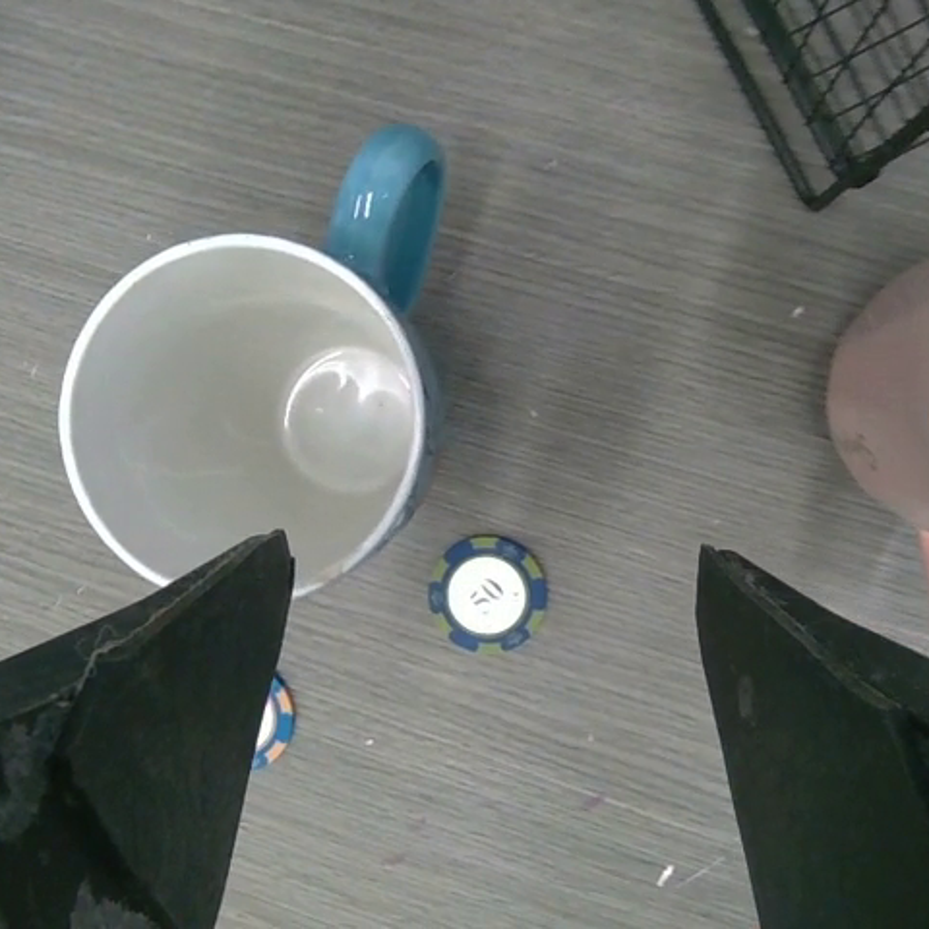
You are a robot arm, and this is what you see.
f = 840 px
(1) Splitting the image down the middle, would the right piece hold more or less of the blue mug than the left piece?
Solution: less
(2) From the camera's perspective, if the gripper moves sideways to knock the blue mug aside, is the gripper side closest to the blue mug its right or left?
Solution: left
